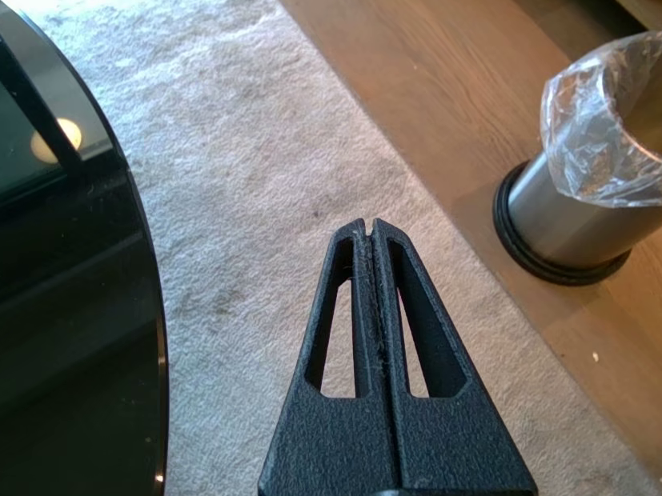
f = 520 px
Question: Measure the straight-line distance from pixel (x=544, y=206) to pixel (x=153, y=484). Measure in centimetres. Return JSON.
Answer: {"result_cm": 67.1}

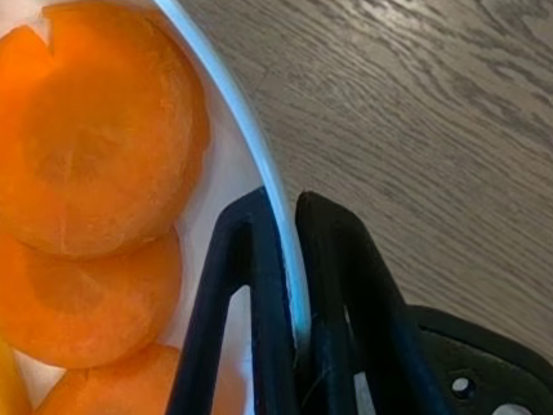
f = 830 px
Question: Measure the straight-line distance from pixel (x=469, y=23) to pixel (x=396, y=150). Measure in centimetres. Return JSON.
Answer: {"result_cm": 11.7}

